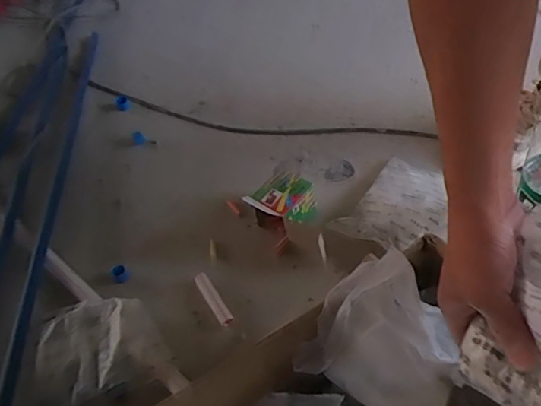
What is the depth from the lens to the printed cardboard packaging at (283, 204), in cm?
82.5
